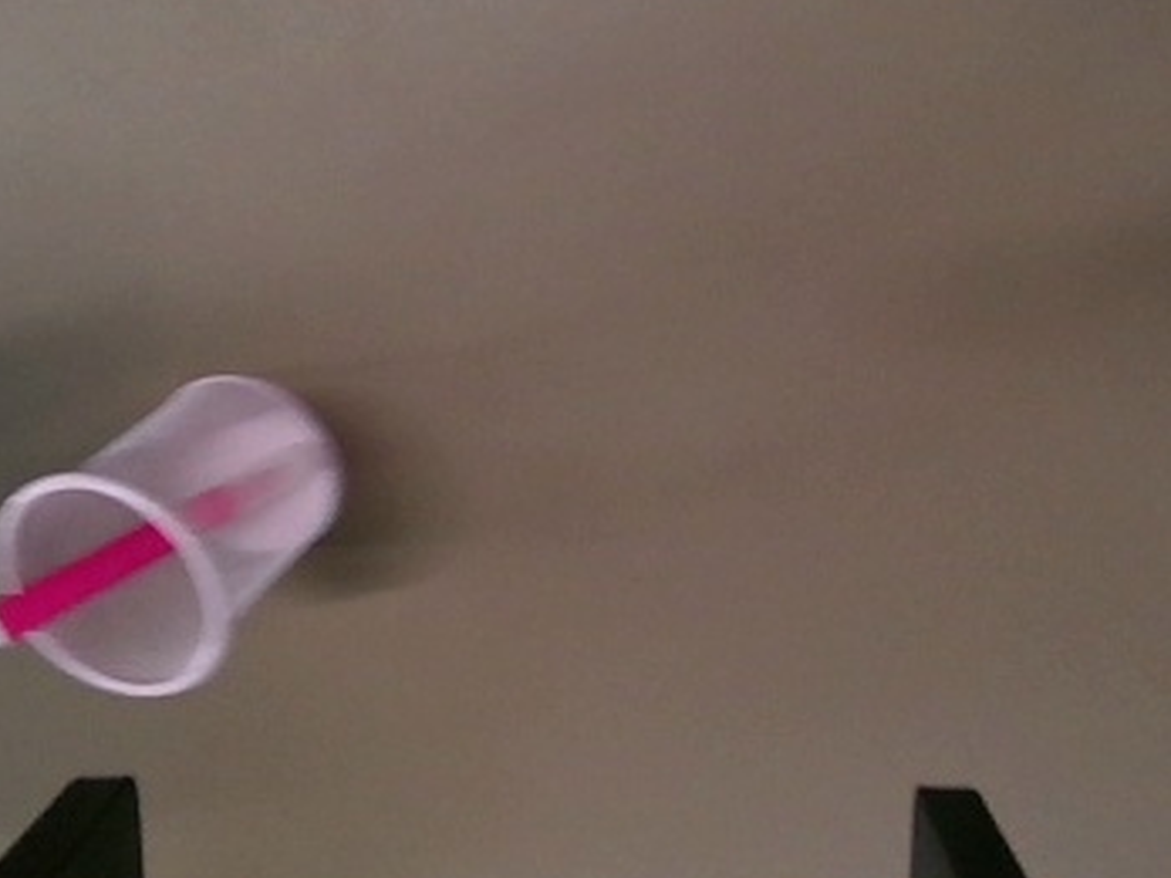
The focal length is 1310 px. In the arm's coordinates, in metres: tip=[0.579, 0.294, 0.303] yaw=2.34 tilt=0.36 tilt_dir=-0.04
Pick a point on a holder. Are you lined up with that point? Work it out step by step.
Holder: at (264, 457)
Going straight down, the gripper lands at: (825, 201)
Offset right in the image ≈ -0.203 m
Offset up in the image ≈ -0.102 m
Image right, in the arm's axes = (cos(yaw), sin(yaw)) = (cos(2.34), sin(2.34)) = (-0.696, 0.718)
Image up, in the arm's axes = (-sin(yaw), cos(yaw)) = (-0.718, -0.696)
Move = offset right * image right + offset up * image up = -0.203 * (-0.696, 0.718) + (-0.102) * (-0.718, -0.696) = (0.215, -0.075) m
Target = tip + move = (0.579, 0.294) + (0.215, -0.075) = (0.794, 0.219) m
Length of the move = sqrt(0.215^2 + (-0.075)^2) = 0.228 m
Lined up (within 0.02 m)? 0.228 >= 0.02, so no
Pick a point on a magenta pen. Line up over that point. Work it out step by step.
Magenta pen: at (75, 585)
Going straight down, the gripper lands at: (825, 201)
Offset right in the image ≈ -0.252 m
Offset up in the image ≈ -0.133 m
Image right, in the arm's axes = (cos(yaw), sin(yaw)) = (cos(2.34), sin(2.34)) = (-0.696, 0.718)
Image up, in the arm's axes = (-sin(yaw), cos(yaw)) = (-0.718, -0.696)
Move = offset right * image right + offset up * image up = -0.252 * (-0.696, 0.718) + (-0.133) * (-0.718, -0.696) = (0.271, -0.088) m
Target = tip + move = (0.579, 0.294) + (0.271, -0.088) = (0.850, 0.206) m
Length of the move = sqrt(0.271^2 + (-0.088)^2) = 0.285 m
Lined up already (within 0.02 m)? 0.285 >= 0.02, so no
